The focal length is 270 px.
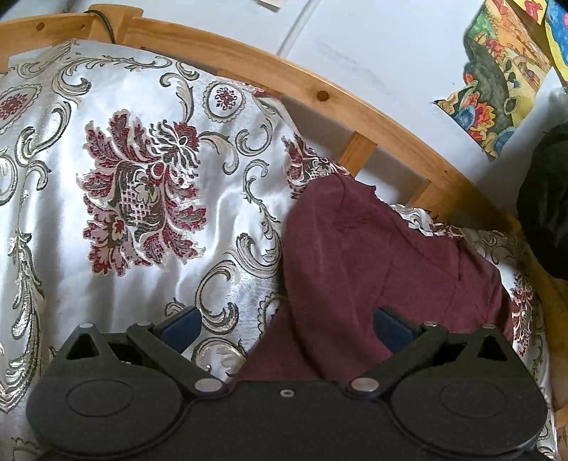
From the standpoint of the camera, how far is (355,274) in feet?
1.021

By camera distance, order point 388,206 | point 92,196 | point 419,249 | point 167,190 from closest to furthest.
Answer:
point 92,196 → point 167,190 → point 419,249 → point 388,206

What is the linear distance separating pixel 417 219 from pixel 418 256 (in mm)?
122

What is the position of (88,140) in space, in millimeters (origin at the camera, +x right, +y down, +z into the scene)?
(-174, -83, 181)

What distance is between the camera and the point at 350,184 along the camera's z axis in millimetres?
401

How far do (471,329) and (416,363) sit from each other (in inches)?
15.12

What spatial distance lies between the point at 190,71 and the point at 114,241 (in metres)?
0.253

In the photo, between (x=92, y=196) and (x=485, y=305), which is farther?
(x=485, y=305)

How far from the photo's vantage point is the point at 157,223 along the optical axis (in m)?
0.242

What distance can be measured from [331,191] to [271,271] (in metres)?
0.155

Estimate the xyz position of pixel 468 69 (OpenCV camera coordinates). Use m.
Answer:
(0.380, -0.344, 0.381)

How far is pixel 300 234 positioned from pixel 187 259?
133mm

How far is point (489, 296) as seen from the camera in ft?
1.191

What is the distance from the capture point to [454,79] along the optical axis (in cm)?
40.4

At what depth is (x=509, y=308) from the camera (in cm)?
33.4

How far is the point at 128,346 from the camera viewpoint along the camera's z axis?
78mm

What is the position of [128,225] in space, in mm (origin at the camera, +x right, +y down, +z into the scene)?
(-141, -6, 214)

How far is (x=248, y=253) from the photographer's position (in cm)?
28.4

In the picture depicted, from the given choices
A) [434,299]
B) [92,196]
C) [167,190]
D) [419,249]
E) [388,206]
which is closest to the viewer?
[92,196]

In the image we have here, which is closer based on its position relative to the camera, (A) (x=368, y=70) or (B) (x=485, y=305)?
(B) (x=485, y=305)

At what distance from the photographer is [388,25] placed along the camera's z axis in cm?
36.1

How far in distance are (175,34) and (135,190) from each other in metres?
0.316

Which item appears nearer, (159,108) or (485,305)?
(159,108)
